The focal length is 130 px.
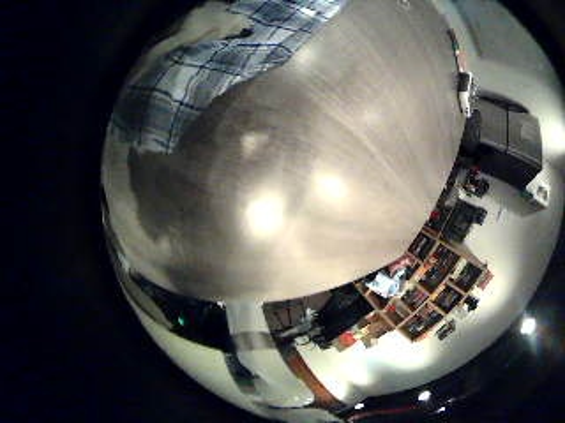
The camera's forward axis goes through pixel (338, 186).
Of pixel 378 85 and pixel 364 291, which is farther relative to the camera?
pixel 364 291

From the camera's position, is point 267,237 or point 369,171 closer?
point 267,237

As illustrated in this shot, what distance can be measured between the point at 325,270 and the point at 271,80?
28.9cm

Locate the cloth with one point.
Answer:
[203, 80]

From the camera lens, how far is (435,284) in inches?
52.65

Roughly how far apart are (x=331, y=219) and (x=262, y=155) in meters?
0.120

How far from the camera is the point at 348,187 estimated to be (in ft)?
0.582

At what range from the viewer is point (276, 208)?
0.132 m

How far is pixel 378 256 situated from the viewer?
0.339 metres

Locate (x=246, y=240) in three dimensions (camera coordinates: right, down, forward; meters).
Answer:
(-0.104, 0.061, 0.124)

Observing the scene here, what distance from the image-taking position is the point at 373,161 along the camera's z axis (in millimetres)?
185

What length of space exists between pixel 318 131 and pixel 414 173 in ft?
0.784

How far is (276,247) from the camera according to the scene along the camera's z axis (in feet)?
0.488

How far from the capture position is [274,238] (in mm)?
143

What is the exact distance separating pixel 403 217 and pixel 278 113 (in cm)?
35.2

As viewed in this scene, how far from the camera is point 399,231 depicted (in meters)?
0.355

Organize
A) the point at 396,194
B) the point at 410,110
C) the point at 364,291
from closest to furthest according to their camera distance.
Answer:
the point at 410,110 → the point at 396,194 → the point at 364,291

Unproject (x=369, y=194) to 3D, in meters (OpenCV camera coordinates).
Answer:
(0.050, 0.014, 0.209)
